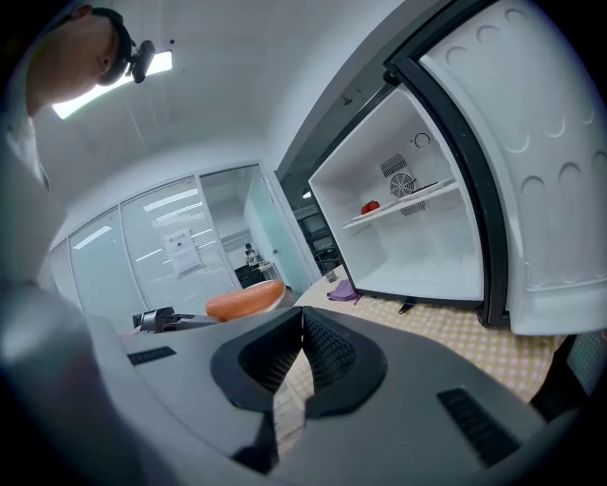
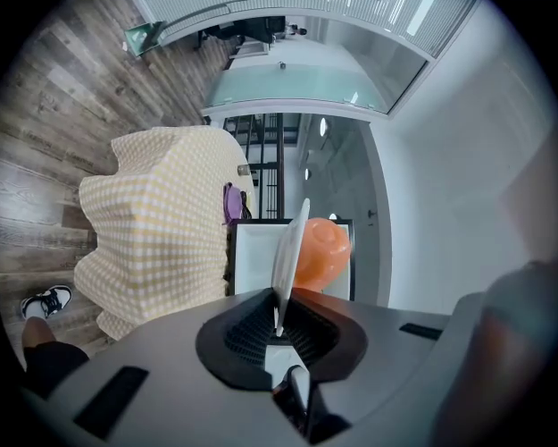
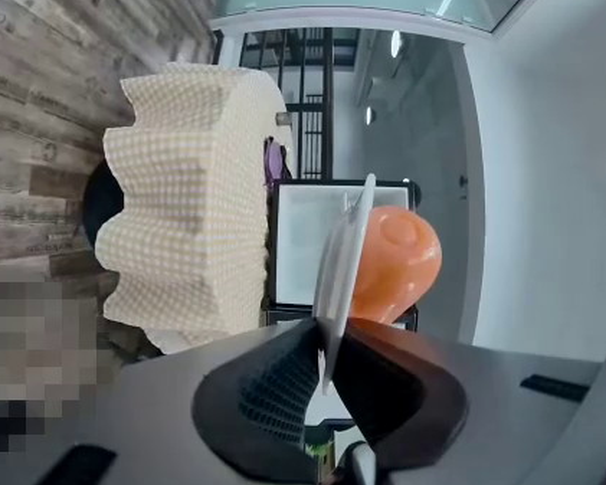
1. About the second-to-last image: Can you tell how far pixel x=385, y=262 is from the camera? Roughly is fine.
120 cm
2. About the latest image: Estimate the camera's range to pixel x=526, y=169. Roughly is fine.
114 cm
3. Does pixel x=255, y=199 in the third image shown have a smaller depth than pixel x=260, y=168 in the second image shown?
yes
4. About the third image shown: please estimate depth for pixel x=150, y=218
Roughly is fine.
37 cm
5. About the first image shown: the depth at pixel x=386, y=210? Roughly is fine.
32 cm
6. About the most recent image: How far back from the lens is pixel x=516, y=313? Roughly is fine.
126 cm
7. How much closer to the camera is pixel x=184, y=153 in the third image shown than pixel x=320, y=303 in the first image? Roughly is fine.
22 cm
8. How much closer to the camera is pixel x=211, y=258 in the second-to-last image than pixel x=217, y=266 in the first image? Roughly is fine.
107 cm
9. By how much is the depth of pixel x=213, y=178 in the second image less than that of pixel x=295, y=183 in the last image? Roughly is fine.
27 cm
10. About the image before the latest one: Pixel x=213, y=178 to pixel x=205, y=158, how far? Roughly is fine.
7 cm
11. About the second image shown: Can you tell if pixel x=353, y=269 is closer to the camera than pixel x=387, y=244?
yes
